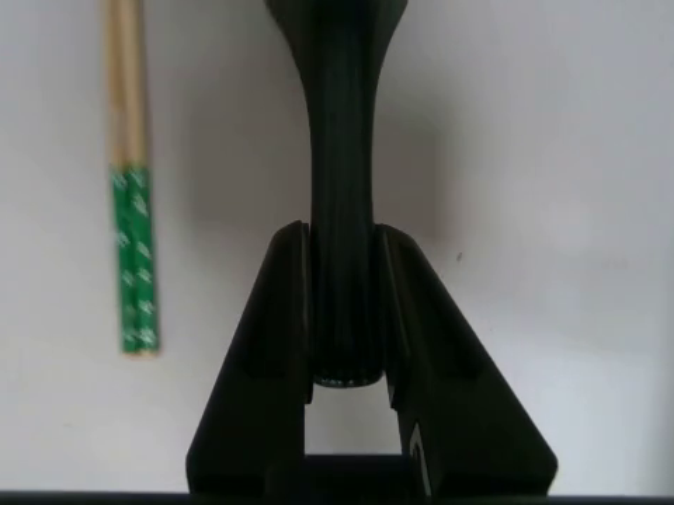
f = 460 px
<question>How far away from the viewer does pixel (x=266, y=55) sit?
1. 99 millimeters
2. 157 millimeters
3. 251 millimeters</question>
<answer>2.</answer>
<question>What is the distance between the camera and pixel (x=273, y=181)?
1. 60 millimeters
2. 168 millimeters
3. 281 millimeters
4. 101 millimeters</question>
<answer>2.</answer>
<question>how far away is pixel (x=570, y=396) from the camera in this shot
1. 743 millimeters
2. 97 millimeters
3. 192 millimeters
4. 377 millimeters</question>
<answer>3.</answer>
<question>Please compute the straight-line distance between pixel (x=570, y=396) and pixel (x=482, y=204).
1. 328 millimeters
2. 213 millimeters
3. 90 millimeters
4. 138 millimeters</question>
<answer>3.</answer>
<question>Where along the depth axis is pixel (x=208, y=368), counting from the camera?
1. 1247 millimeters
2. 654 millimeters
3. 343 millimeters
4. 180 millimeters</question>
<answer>4.</answer>
